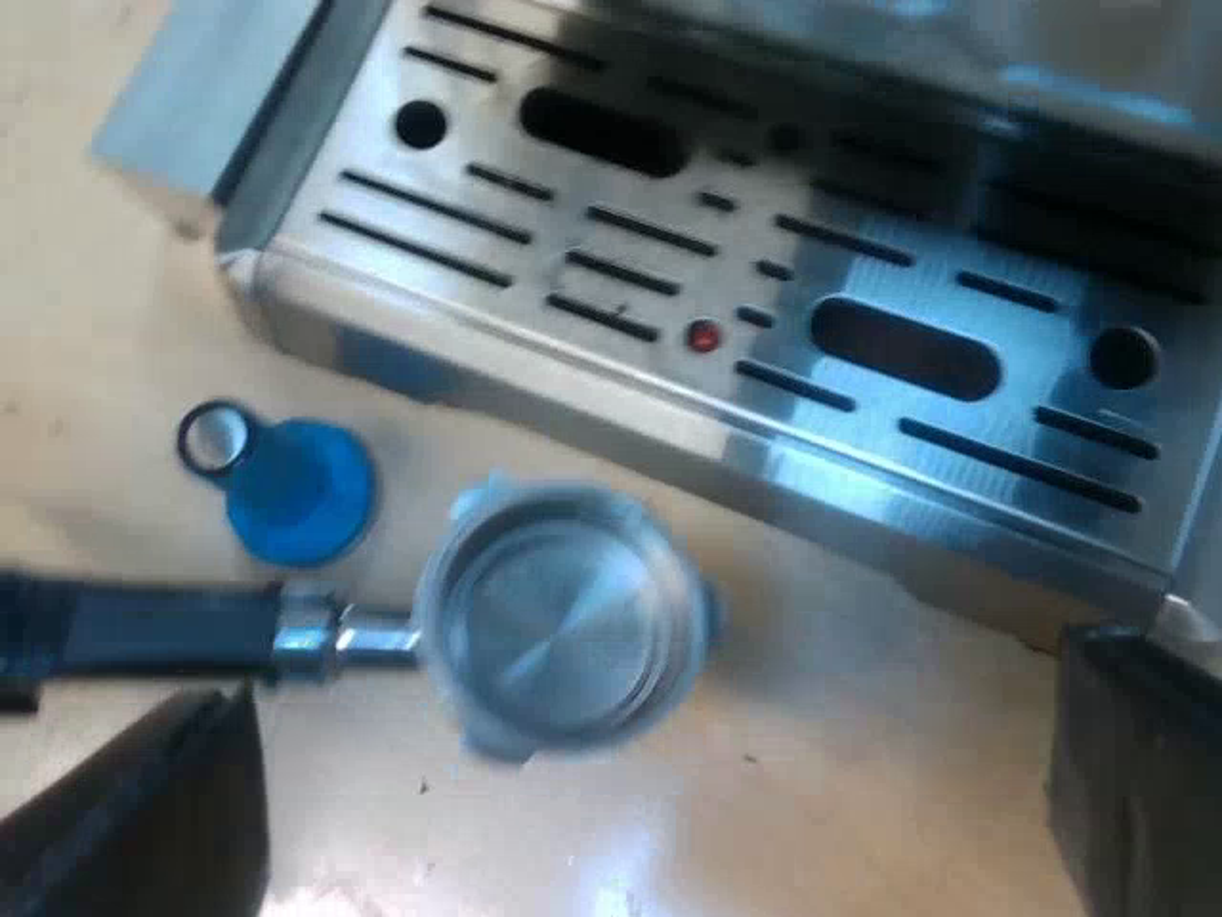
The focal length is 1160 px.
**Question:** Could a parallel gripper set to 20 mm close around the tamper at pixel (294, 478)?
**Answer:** No

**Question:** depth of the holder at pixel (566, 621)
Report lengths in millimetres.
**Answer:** 278

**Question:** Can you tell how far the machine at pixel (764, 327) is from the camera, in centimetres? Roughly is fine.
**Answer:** 34

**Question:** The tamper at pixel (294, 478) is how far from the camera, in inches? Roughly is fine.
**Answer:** 14

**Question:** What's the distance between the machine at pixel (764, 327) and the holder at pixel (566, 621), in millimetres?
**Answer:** 113

